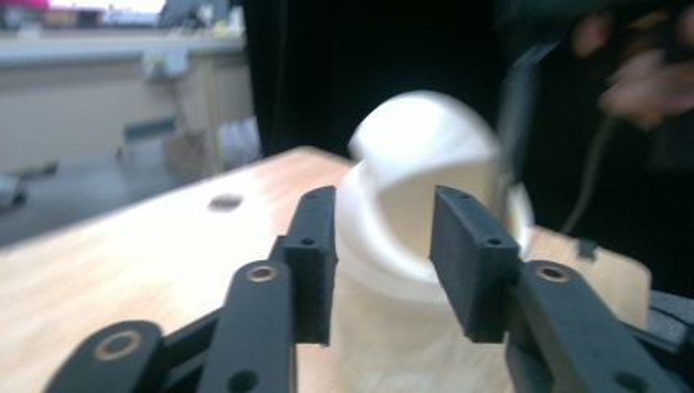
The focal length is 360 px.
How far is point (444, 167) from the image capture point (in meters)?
0.204

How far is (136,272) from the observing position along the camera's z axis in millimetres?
384

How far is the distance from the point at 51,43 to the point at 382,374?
138.9 centimetres

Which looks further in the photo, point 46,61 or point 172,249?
point 46,61

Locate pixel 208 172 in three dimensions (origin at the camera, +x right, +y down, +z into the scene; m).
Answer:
(-0.655, -0.110, 1.695)

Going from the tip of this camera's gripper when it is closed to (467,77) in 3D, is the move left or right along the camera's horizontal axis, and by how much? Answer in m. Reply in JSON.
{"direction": "right", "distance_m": 0.338}

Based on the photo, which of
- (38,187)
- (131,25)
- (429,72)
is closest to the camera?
(429,72)

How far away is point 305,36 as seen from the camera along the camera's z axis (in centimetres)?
138.3

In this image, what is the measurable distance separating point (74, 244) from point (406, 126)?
0.430 meters

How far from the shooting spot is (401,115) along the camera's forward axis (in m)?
0.218

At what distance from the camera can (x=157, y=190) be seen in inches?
65.85

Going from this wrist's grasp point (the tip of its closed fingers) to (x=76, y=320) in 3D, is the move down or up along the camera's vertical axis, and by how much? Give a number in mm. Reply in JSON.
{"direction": "down", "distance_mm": 108}

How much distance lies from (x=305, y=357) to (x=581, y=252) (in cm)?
36.0

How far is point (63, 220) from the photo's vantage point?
1.422 metres

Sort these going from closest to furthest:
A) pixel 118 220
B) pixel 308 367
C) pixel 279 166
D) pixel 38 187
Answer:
pixel 308 367 < pixel 118 220 < pixel 279 166 < pixel 38 187

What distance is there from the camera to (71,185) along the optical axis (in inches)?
65.70

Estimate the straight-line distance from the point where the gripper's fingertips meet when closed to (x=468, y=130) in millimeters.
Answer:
127

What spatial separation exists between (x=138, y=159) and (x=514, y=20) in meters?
2.225

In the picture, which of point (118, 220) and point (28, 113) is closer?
point (118, 220)

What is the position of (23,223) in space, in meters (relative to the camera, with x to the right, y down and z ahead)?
(-1.269, 0.110, 1.387)

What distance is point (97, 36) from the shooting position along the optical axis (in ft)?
4.065

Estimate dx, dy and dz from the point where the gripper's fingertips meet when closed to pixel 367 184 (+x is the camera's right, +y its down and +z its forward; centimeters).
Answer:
(0.2, -1.3, 9.0)

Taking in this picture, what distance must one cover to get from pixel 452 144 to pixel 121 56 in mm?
1416

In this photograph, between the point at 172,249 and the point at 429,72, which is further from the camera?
the point at 429,72

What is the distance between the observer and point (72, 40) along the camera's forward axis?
1.133m

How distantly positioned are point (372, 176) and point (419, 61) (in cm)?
100.3

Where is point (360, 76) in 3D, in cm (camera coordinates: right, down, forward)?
(5.5, -42.7, 126.4)
